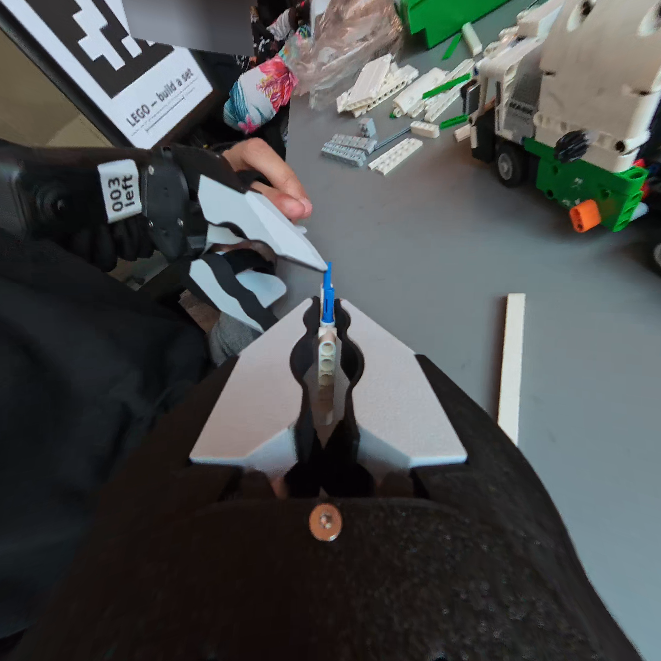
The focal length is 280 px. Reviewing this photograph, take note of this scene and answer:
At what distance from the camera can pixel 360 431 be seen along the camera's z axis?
0.230 feet

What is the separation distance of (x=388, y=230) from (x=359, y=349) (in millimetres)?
180

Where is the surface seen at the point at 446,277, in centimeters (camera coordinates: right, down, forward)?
(8.2, -3.7, 19.5)

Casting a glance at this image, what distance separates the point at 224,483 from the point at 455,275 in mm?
186

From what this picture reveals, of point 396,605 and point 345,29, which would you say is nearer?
point 396,605

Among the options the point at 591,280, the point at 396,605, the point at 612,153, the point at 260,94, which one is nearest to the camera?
the point at 396,605

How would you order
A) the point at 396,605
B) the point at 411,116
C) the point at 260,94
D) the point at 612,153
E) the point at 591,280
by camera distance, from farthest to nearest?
the point at 260,94, the point at 411,116, the point at 591,280, the point at 612,153, the point at 396,605

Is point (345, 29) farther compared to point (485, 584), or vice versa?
point (345, 29)

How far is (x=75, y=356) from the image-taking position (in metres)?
0.263

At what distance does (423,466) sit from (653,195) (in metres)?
0.190

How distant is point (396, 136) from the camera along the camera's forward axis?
1.016ft

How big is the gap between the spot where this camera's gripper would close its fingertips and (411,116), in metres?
0.298

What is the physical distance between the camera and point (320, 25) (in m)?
0.423

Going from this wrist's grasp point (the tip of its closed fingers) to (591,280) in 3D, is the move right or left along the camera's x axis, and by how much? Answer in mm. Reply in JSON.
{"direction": "right", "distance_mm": 144}

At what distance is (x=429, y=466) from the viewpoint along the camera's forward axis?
0.063 meters

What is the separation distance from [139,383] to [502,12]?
2.012 ft

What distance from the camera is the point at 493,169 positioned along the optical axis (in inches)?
8.81

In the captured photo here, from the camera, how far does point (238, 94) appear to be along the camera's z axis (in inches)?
28.18

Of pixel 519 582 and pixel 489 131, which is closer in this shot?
pixel 519 582

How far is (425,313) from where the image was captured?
0.188 m

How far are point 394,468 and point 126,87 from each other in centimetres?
60.7

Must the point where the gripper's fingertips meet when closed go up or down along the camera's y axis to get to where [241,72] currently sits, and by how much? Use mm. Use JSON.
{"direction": "up", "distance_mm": 678}

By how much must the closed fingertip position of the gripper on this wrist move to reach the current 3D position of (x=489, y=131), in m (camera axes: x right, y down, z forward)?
(0.115, -0.127, 0.046)

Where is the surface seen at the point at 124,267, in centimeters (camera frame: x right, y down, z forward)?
(-68.3, -20.8, 91.9)

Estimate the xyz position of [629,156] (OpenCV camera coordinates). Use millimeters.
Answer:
(133, -77, 123)

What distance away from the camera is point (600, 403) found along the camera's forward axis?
0.126m

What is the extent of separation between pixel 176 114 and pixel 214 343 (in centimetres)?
40.6
